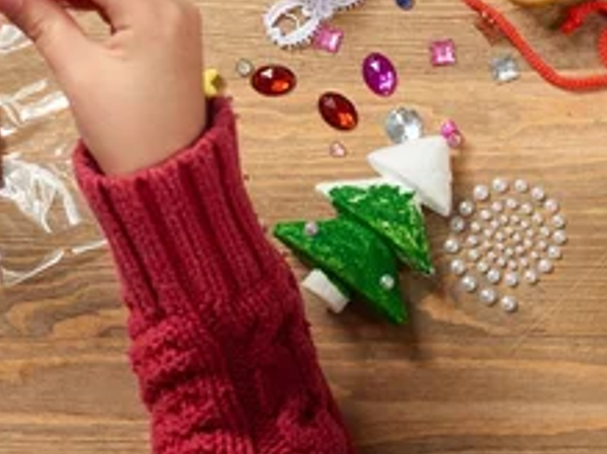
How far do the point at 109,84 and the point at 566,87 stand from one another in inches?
11.1

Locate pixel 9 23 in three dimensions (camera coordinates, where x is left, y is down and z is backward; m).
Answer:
(0.18, -0.12, -0.89)

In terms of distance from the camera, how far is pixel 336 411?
2.83 feet

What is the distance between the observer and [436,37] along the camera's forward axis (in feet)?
2.97

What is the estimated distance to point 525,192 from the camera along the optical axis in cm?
89

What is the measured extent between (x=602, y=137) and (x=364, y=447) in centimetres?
23

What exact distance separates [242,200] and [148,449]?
0.18m

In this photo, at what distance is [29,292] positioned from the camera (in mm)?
913

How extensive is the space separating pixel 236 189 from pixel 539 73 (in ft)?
0.70

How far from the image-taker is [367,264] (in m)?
0.86

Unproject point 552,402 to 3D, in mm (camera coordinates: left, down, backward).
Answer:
(-142, 100, -867)

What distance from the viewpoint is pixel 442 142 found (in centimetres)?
88

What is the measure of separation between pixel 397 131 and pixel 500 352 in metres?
0.14

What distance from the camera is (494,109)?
2.94 ft

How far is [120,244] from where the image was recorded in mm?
798

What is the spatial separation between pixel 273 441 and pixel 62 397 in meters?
0.15

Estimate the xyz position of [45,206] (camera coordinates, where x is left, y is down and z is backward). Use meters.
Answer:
(0.16, -0.01, -0.92)

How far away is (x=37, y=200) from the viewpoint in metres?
0.92
